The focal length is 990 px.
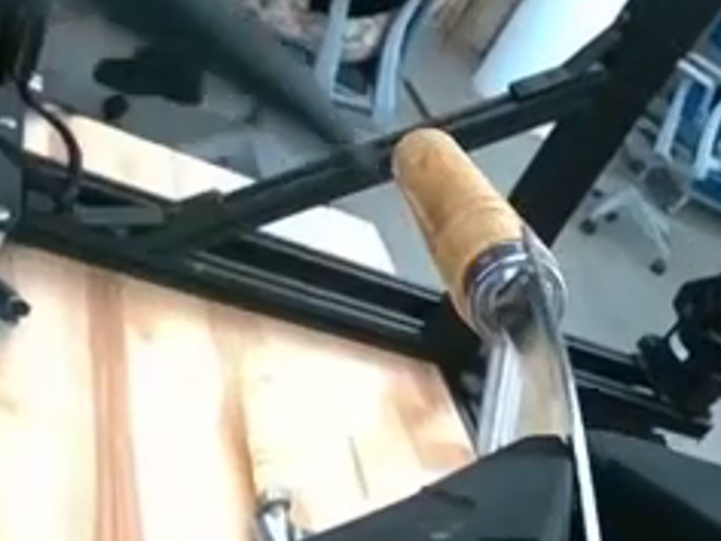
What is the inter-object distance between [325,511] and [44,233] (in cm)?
22.7

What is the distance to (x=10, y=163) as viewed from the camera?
1.945 feet

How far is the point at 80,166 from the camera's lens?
61.6cm

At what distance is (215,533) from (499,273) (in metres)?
0.36

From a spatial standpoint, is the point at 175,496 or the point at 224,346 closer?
the point at 175,496

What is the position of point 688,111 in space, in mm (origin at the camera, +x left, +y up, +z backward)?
(-1326, 640, -3889)

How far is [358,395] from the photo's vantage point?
626 millimetres

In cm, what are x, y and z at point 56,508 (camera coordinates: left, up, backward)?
(12.8, -10.3, -43.8)

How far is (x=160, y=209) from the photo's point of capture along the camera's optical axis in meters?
0.63

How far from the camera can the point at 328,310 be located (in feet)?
2.18

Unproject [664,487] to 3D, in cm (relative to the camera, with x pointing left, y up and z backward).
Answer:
(-2.4, -1.7, -7.5)

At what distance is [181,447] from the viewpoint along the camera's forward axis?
0.51m

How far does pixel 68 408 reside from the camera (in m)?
0.49

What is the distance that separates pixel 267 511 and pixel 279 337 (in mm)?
165

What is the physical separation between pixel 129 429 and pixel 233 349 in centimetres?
11.2

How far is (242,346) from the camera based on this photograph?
609mm

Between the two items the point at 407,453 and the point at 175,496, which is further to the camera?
the point at 407,453

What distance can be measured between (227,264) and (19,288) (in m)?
0.14

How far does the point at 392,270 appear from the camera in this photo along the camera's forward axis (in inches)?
30.72

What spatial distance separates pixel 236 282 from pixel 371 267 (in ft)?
0.38
